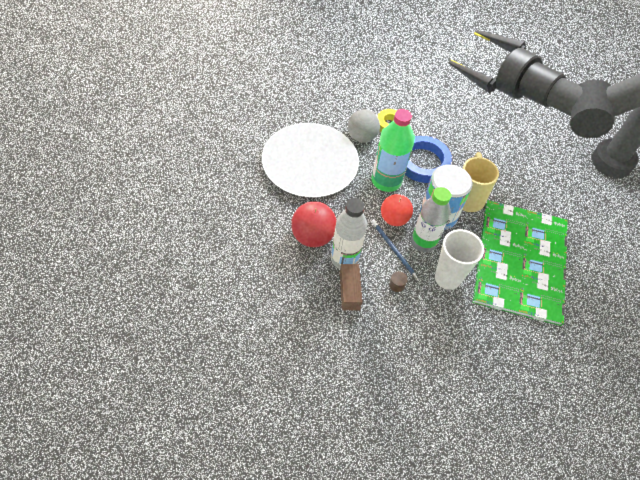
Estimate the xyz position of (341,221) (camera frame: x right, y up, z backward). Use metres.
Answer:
(0.035, 0.030, -0.985)

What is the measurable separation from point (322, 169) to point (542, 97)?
42.7 cm

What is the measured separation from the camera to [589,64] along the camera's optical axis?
1446 millimetres

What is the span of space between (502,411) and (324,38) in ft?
3.07

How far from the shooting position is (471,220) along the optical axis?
1.16 m

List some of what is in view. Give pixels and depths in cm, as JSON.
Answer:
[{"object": "plate", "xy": [310, 160], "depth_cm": 121.2}, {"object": "mug", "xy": [480, 174], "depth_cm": 117.0}]

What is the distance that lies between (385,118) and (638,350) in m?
0.66

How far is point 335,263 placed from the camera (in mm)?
1075

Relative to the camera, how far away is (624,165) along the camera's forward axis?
1222 millimetres

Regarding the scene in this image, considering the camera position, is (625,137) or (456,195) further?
(625,137)

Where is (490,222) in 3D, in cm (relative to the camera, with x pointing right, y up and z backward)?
(32.7, 3.4, -114.8)

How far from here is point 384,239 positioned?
1119 mm

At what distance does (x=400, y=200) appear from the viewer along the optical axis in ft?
3.61

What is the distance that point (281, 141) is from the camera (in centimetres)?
122.5

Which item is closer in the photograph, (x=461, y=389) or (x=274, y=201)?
(x=461, y=389)

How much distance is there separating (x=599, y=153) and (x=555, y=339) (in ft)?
1.45

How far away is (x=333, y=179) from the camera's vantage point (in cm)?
118.4

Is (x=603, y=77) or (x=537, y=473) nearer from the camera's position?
(x=537, y=473)
